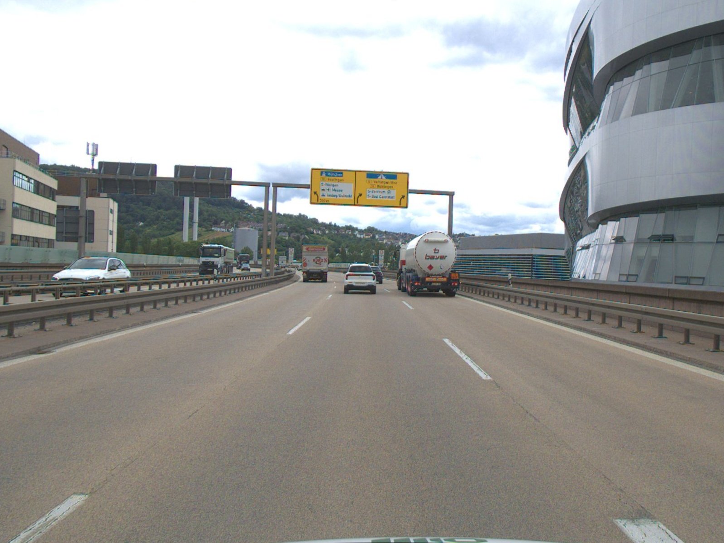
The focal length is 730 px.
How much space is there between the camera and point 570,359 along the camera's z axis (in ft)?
41.3

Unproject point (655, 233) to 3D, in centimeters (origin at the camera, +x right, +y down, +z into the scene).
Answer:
(2720, -336, 6662)

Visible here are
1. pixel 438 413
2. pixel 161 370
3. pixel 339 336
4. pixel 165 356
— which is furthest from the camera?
pixel 339 336

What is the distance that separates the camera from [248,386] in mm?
9553

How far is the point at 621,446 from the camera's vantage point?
643 cm

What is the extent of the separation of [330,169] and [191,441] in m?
53.9

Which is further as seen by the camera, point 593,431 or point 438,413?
point 438,413

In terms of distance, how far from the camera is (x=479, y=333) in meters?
17.6

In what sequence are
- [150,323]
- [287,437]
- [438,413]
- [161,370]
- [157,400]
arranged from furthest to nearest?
[150,323]
[161,370]
[157,400]
[438,413]
[287,437]

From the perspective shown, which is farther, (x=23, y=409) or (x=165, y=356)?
(x=165, y=356)

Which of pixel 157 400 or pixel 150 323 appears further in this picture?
pixel 150 323

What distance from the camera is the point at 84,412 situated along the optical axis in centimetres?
784

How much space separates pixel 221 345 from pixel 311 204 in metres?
45.3

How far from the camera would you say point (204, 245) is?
78.3m

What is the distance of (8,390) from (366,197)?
2015 inches

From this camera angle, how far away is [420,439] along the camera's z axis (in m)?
6.66

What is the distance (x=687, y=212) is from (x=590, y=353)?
5728cm

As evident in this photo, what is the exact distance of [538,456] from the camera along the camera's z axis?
603 cm

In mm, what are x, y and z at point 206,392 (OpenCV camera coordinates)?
(-1890, 1407, 8982)

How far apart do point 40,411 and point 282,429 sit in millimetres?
2755

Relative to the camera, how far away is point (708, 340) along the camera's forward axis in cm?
1496

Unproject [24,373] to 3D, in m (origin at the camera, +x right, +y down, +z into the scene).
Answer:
(-4.75, 1.38, 10.51)

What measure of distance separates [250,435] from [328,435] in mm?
718
